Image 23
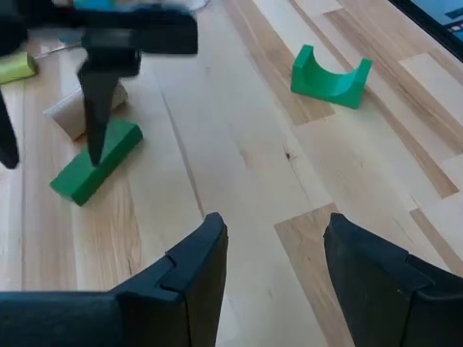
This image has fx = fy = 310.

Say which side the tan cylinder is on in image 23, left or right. left
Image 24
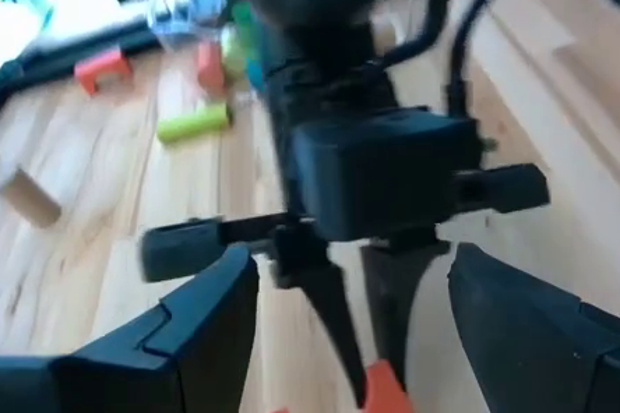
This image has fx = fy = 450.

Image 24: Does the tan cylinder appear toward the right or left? left
